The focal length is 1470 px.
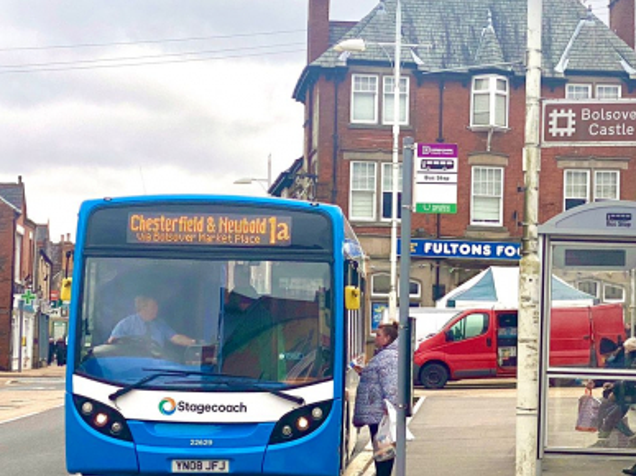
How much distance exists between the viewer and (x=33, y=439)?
22919 mm

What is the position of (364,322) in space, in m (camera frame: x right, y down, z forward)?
(0.57, 1.05, 18.22)

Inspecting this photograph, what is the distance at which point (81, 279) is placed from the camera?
1460 cm

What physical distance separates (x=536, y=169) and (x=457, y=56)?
43021 millimetres

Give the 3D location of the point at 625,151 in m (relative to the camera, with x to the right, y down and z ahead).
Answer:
(11.61, -3.28, 55.17)

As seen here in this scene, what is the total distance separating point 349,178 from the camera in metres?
54.0

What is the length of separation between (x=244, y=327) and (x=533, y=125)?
3.58m

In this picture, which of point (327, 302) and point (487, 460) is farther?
point (487, 460)

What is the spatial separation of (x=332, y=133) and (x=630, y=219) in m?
39.7

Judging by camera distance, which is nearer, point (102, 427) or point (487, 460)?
point (102, 427)

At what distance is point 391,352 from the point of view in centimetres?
1591

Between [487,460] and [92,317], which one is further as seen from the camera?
[487,460]

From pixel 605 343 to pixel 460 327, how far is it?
932 inches

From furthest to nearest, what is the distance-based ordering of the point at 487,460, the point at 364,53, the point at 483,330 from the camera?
the point at 364,53 > the point at 483,330 > the point at 487,460

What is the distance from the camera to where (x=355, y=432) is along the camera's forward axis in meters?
19.7

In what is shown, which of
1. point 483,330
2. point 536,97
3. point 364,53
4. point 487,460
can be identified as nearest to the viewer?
point 536,97

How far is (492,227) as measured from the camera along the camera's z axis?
178 ft

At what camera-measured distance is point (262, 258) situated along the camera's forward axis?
1459cm

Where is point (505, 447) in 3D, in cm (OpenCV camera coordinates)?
(251, 281, 1953)

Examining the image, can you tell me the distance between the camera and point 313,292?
14510 mm

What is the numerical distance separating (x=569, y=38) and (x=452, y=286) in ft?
35.6

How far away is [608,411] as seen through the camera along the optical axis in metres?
14.7

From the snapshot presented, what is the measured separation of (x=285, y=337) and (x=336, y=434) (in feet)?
3.48
